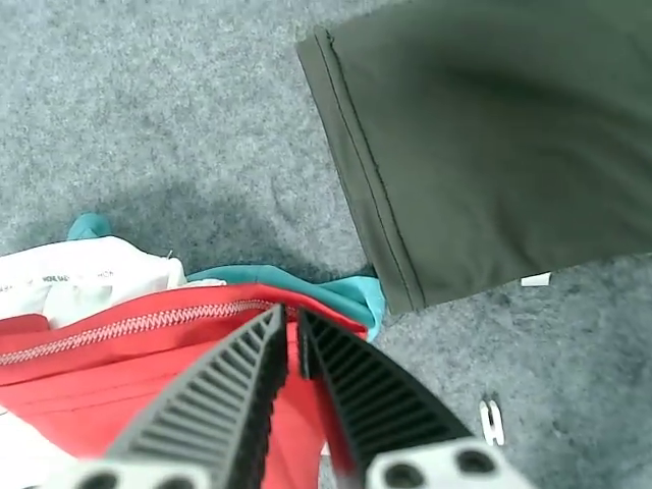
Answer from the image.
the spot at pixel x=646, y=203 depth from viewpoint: 23.3cm.
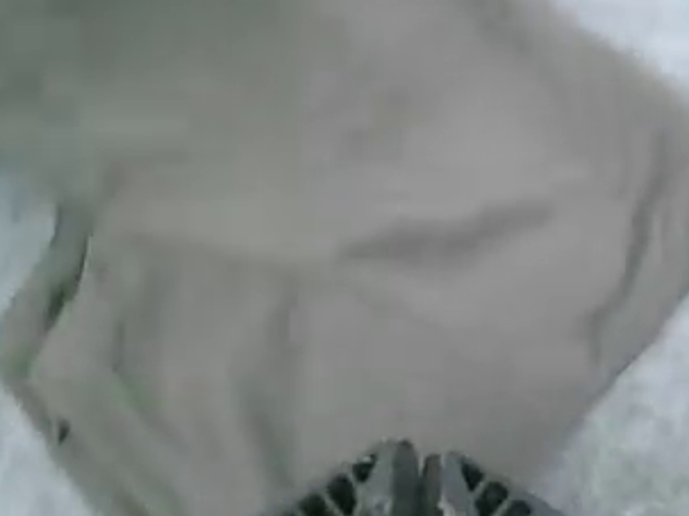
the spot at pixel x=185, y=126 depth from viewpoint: 30.3cm.
